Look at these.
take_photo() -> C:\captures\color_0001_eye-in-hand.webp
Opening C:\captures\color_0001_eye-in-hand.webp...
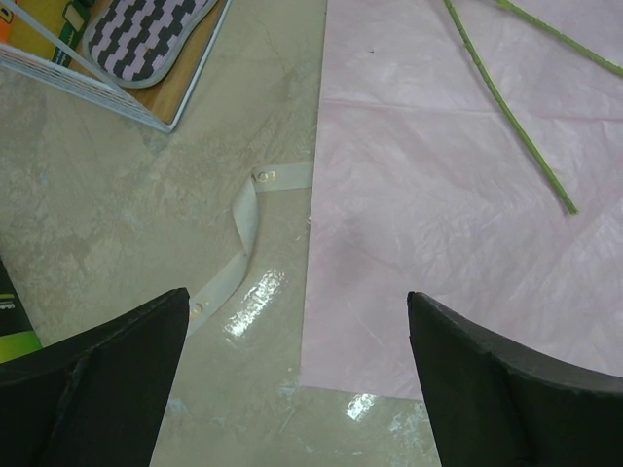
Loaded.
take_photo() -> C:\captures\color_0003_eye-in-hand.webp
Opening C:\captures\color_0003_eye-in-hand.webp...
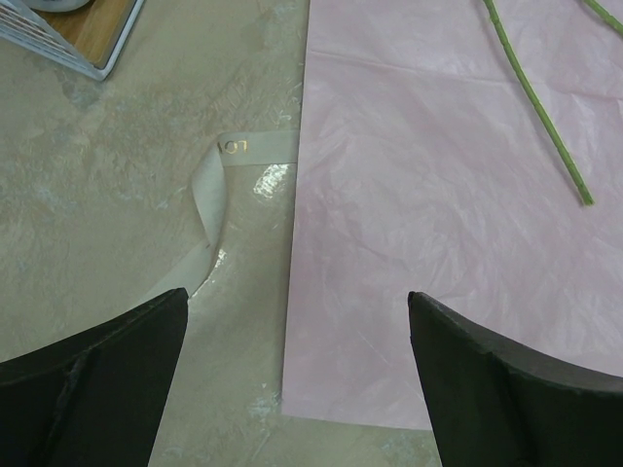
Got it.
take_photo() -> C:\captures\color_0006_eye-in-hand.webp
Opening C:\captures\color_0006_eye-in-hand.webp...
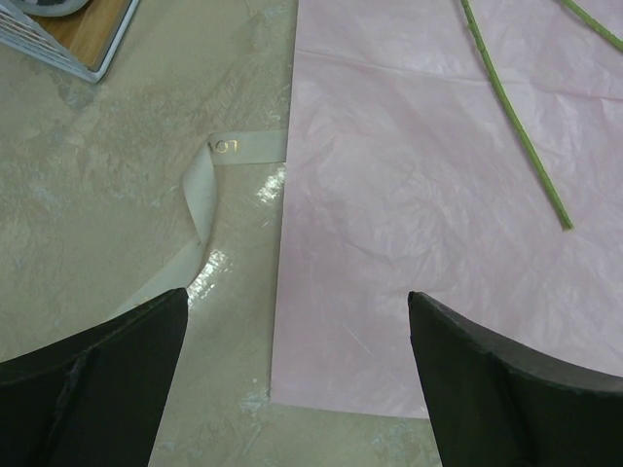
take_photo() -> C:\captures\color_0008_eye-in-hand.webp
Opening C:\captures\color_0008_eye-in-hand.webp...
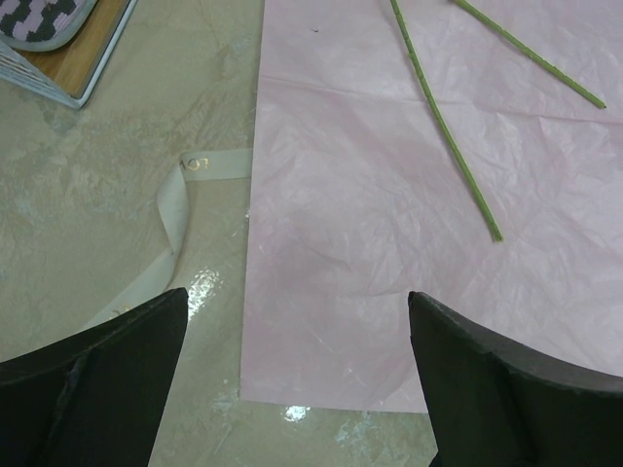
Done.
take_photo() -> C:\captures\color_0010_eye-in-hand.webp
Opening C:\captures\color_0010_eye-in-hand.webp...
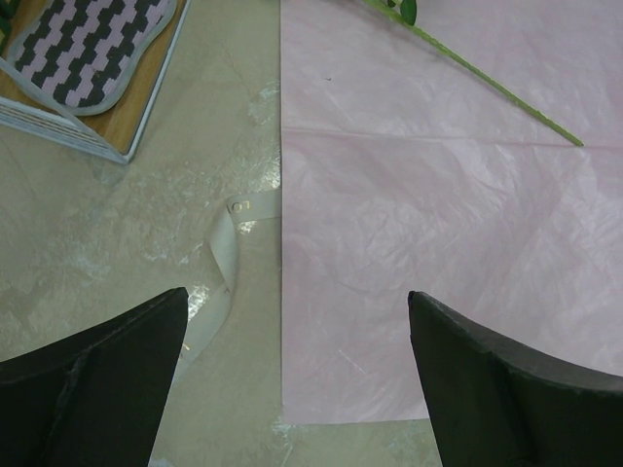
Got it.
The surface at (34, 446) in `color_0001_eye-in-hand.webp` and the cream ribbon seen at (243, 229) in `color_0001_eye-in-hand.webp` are 11 inches apart.
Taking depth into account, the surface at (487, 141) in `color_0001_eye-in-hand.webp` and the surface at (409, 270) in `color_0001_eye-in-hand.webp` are 6 inches apart.
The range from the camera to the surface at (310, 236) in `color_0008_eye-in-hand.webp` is 13 inches.
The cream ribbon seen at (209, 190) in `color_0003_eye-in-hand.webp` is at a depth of 10 inches.
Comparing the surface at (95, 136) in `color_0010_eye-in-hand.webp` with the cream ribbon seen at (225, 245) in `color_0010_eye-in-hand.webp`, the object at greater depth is the cream ribbon seen at (225, 245) in `color_0010_eye-in-hand.webp`.
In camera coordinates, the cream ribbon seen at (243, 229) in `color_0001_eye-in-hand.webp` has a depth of 13 inches.
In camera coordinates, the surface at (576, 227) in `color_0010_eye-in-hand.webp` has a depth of 15 inches.
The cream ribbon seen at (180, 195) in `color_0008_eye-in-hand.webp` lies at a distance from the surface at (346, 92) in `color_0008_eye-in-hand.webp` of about 7 inches.
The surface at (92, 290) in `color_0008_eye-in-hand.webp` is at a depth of 12 inches.
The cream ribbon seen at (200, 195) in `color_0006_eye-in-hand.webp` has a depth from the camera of 11 inches.
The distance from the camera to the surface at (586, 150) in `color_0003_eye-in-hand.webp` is 12 inches.
